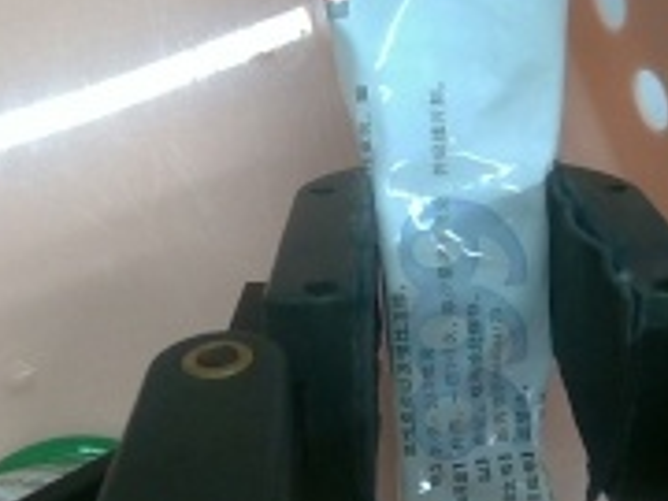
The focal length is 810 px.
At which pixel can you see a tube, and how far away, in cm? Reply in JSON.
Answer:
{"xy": [450, 68], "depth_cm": 10.0}

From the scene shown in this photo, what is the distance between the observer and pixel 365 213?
0.103m

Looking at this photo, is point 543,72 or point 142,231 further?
point 142,231

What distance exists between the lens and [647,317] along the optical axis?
0.249ft

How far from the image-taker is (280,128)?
0.416 ft

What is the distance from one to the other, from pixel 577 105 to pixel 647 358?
0.059 meters

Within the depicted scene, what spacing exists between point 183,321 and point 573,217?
6.1 centimetres

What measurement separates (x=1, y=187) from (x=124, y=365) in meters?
0.033

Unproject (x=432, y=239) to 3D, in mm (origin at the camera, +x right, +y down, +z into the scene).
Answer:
(13, -1, 102)

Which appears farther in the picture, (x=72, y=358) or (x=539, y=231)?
(x=72, y=358)

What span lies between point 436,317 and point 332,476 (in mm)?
26

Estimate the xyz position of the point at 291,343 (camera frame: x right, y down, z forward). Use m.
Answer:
(-0.004, 0.010, 0.084)

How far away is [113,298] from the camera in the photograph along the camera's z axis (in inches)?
4.94

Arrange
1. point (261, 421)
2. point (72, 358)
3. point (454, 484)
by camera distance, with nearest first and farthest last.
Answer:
point (261, 421) → point (454, 484) → point (72, 358)

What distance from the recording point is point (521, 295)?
10.1 centimetres

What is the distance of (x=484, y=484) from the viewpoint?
0.326ft

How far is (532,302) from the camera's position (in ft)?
0.329

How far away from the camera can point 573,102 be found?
126 mm
